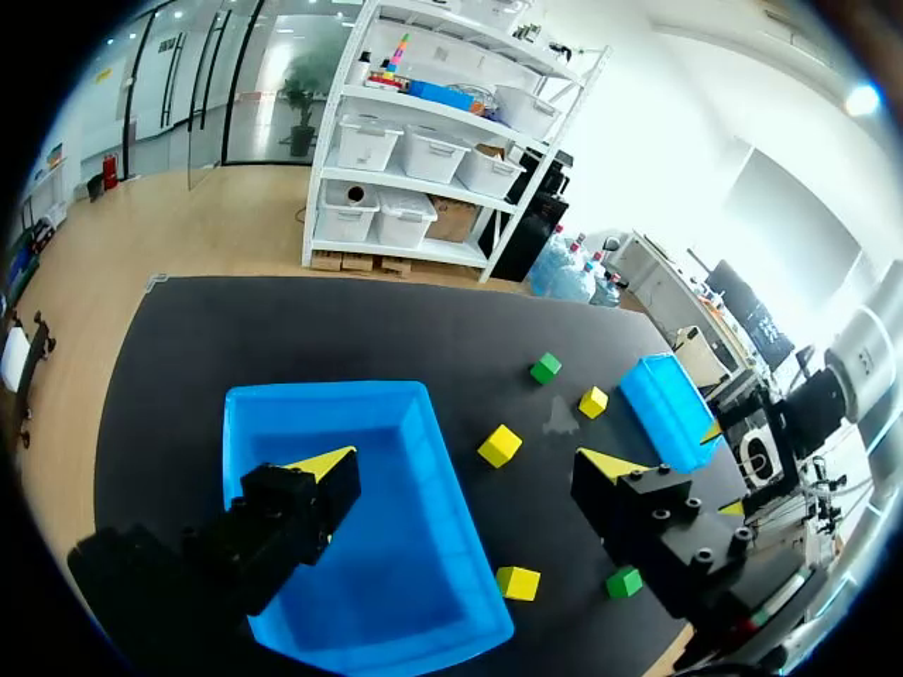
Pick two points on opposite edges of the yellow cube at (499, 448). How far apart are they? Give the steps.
Physical span ≈ 3.9 cm
Edge pixels: (488, 460), (513, 433)
Span in pixels = √((513 − 488)² + (460 − 433)²) = 37 px
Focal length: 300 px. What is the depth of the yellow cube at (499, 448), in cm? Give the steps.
Distance from the camera = focal length × physical span ÷ span in pixels = 300 × 3.9 ÷ 37 = 31.6 cm
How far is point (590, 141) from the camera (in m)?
1.88
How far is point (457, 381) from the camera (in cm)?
36.2
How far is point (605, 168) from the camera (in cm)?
209.3
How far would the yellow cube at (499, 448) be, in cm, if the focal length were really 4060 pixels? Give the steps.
Distance from the camera = focal length × physical span ÷ span in pixels = 4060 × 3.9 ÷ 37 = 427.9 cm
